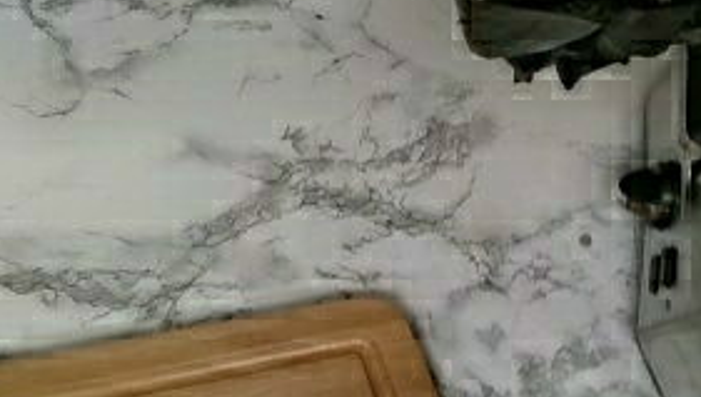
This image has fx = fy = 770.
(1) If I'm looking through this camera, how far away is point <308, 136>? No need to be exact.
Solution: 0.38 meters
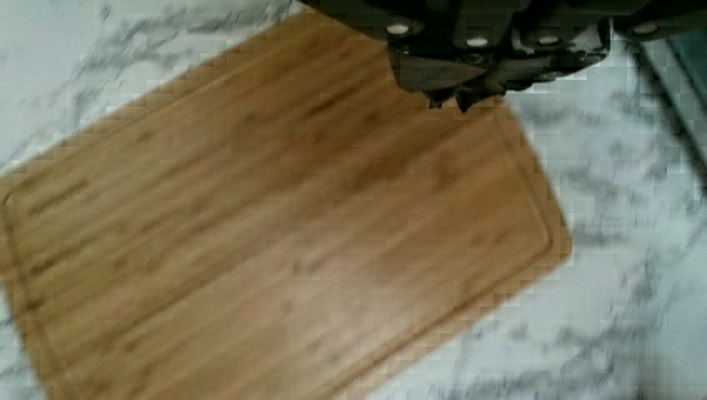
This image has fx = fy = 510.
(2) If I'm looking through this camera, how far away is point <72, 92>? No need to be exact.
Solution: 0.44 meters
